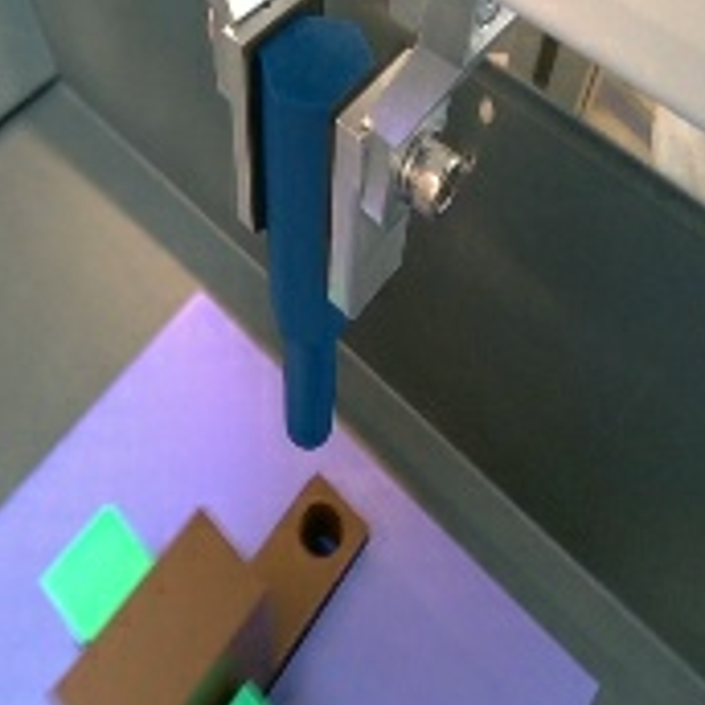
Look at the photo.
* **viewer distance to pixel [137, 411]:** 11.8 inches
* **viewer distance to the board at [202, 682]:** 7.1 inches
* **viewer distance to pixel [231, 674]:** 7.8 inches
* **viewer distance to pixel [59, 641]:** 9.9 inches
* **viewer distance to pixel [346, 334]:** 15.3 inches
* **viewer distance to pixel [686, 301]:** 9.9 inches
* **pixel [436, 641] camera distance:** 10.5 inches
